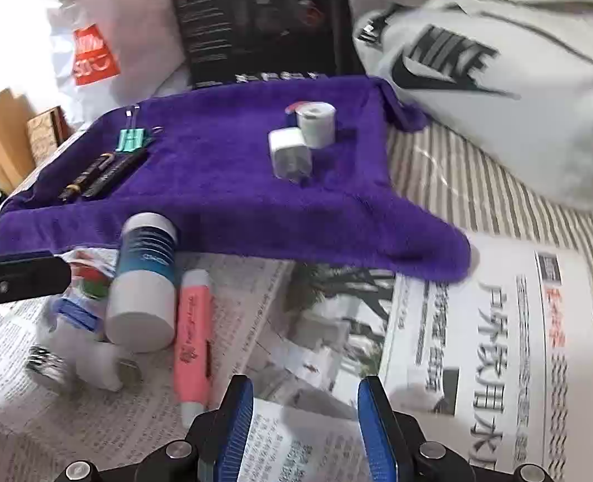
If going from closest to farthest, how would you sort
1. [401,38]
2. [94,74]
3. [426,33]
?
[426,33] → [401,38] → [94,74]

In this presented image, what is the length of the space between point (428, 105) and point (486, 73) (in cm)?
7.9

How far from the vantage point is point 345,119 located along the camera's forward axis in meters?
0.308

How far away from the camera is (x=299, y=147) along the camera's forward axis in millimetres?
230

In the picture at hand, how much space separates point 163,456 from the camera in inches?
2.56

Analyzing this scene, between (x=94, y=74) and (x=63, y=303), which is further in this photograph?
(x=94, y=74)

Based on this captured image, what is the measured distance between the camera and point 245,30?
37.2 centimetres

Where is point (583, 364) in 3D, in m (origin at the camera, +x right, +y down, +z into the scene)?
(0.142, 0.053, 0.116)

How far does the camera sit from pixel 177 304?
17.9 centimetres

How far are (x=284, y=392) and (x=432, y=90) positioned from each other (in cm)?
27.5

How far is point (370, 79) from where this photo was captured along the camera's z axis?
0.964 ft

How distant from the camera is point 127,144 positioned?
336 mm

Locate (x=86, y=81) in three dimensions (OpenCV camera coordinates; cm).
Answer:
(-29.0, -23.8, 37.9)

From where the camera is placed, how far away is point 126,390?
14.5 centimetres

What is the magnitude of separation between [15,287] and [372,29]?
382 millimetres

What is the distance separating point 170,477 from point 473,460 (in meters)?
0.114

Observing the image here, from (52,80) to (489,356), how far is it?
0.970 meters

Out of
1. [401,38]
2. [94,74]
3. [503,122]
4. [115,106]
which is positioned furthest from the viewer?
[115,106]

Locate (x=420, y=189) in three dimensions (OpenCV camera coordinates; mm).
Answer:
(88, -39, 232)

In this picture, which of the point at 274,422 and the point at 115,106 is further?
the point at 115,106

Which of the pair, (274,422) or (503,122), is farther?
(503,122)

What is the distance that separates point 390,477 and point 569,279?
0.520 ft

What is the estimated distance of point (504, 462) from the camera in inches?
3.81
